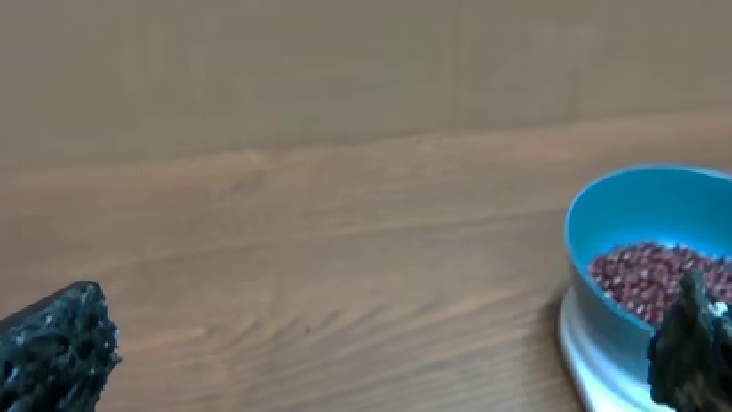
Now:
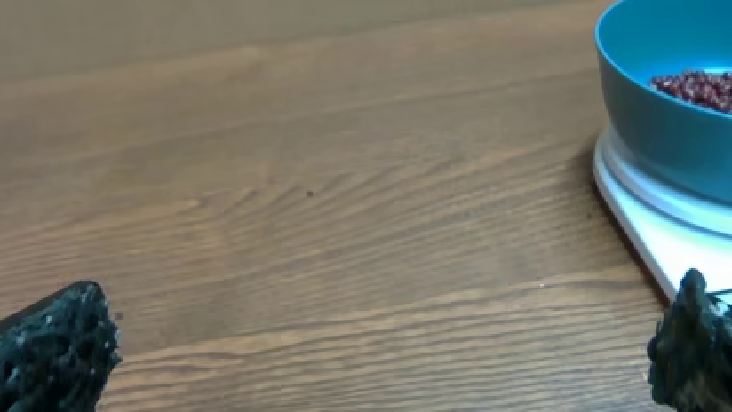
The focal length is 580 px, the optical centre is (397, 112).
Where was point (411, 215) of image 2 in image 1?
[398, 361]
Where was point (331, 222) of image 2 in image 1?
[326, 363]
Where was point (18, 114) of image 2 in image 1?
[32, 211]
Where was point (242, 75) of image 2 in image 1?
[245, 185]
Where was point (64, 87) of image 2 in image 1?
[76, 182]
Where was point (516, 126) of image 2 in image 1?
[494, 268]
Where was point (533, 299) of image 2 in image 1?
out of view
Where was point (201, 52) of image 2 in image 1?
[206, 152]
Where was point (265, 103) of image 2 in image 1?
[267, 220]
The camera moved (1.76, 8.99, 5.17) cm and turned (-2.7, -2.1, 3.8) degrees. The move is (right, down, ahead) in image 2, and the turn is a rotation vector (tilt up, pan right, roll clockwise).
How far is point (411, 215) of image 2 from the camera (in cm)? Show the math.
In image 1: (398, 361)
Lens distortion: small
With the camera's turn undone = (398, 361) rotated by (2.7, 2.1, -3.8) degrees = (434, 328)
Shift in y = 328 - 215 = 113 px
Pixels from centre = 328 - 112 = 216 px
Depth = (focal length · move down - pixels from centre · move ahead) / shift = (580 · 8.99 - 216 · 5.17) / 113 = (5214.2 - 1116.72) / 113 = 4097.48 / 113 = 36.3 cm
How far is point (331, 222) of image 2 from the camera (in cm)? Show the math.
In image 1: (326, 363)
Lens distortion: small
With the camera's turn undone = (326, 363) rotated by (2.7, 2.1, -3.8) degrees = (364, 334)
Shift in y = 334 - 222 = 112 px
Pixels from centre = 334 - 112 = 222 px
Depth = (focal length · move down - pixels from centre · move ahead) / shift = (580 · 8.99 - 222 · 5.17) / 112 = (5214.2 - 1147.74) / 112 = 4066.46 / 112 = 36.3 cm
